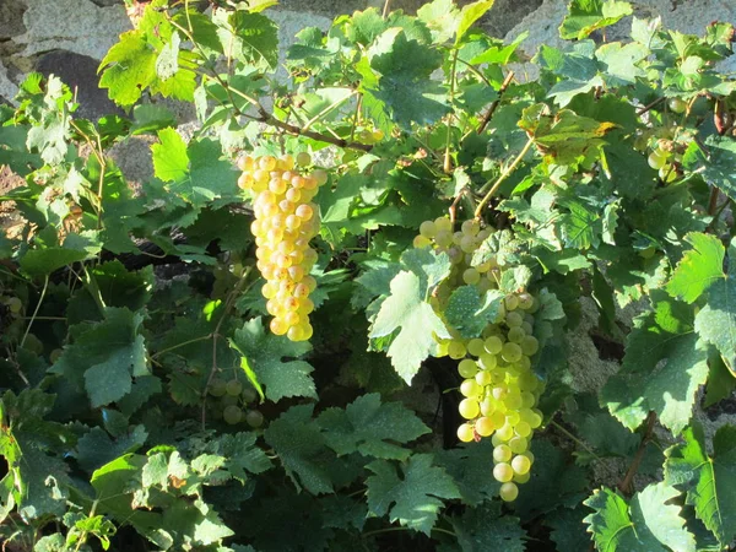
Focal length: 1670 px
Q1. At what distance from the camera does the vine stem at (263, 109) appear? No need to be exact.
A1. 1.4m.

